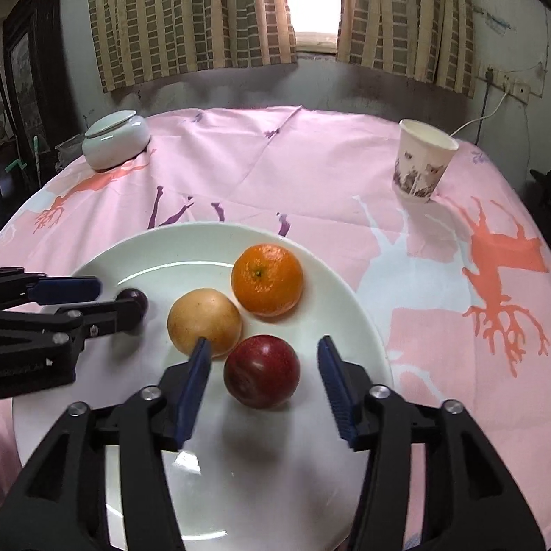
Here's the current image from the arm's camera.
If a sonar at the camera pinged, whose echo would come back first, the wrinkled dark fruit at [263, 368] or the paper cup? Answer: The wrinkled dark fruit.
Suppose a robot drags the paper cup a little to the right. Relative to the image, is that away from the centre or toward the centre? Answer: Away from the centre.
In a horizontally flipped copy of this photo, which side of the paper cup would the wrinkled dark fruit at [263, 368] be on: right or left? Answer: Right.
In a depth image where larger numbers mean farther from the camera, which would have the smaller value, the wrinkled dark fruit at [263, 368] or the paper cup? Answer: The wrinkled dark fruit.
